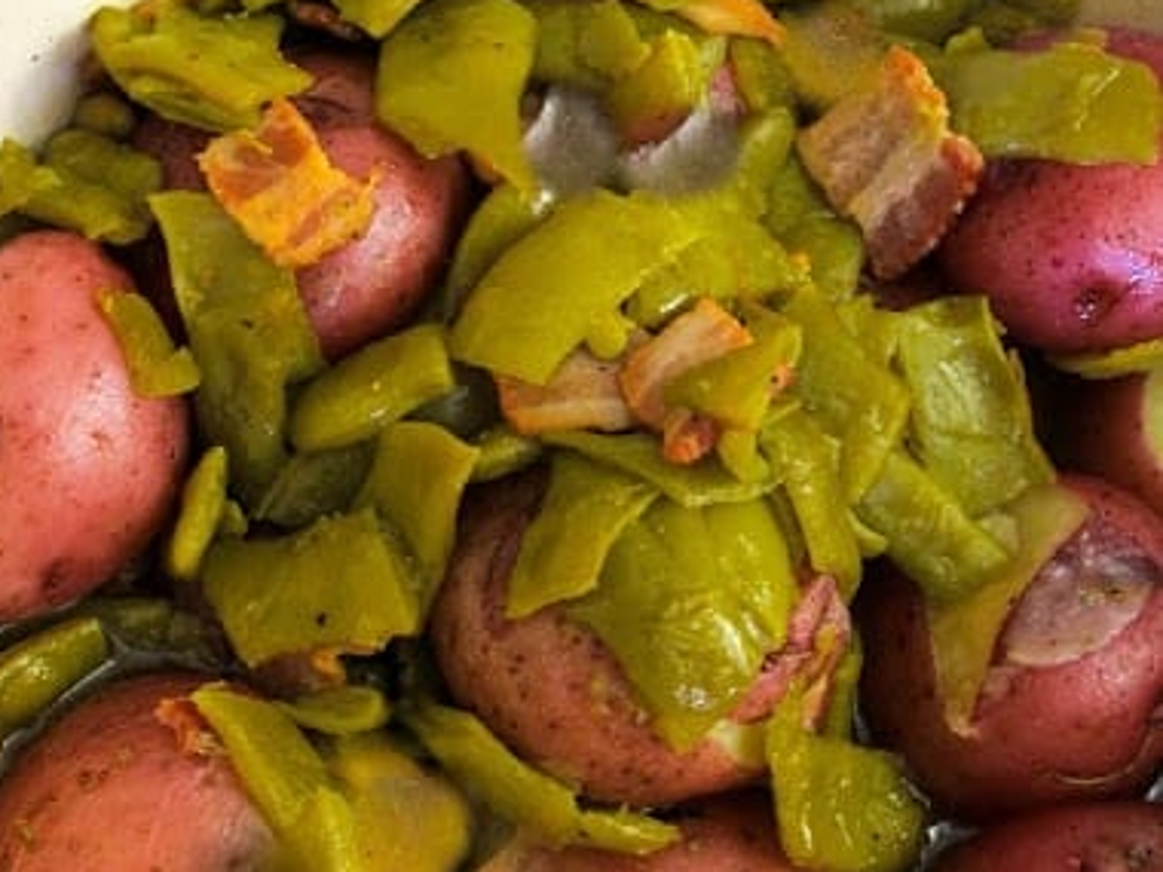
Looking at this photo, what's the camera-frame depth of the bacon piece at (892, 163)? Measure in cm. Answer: The depth is 55.4 centimeters.
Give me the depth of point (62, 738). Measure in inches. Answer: Around 20.5 inches.
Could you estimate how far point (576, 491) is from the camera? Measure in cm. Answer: Looks like 51.9 centimeters.
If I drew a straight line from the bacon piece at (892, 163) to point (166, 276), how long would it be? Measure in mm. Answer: About 102 millimeters.
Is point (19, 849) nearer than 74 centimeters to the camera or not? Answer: Yes
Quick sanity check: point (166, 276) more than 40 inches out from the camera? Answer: No
